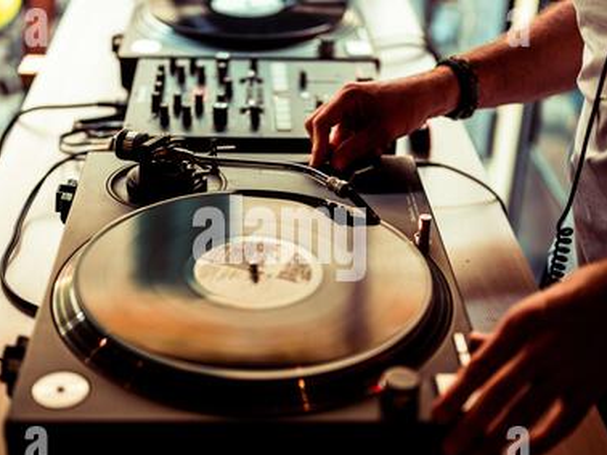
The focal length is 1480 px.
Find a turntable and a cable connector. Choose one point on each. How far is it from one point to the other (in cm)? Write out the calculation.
Turntable: at (238, 319), depth ≈ 118.3 cm
Cable connector: at (13, 362), depth ≈ 118.3 cm
Offset across the image ≈ 18.3 cm
Depth offset = 118.3 - 118.3 = 0.0 cm
Distance = √(offset across the image² + depth offset²) = √(18.3² + 0.0²) = 18.3 cm
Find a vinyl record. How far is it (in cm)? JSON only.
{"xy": [243, 296], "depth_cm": 121.2}
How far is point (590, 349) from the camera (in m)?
1.131
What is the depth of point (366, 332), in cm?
117.8
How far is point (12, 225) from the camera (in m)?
1.590
